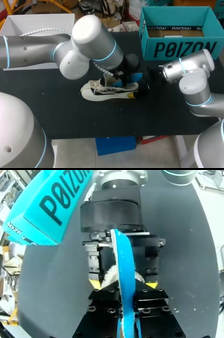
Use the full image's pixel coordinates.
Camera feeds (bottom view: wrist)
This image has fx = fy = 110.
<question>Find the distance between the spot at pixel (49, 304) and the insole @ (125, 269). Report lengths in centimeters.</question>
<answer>29.0 centimeters</answer>
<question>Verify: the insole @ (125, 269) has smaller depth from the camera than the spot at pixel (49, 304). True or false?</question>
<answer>true</answer>
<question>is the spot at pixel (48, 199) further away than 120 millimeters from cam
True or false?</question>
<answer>true</answer>
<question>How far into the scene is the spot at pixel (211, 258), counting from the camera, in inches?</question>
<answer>6.7 inches</answer>
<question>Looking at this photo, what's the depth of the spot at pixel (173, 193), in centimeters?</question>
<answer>25.5 centimeters</answer>
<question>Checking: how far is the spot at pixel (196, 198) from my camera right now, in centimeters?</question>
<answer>22.6 centimeters</answer>
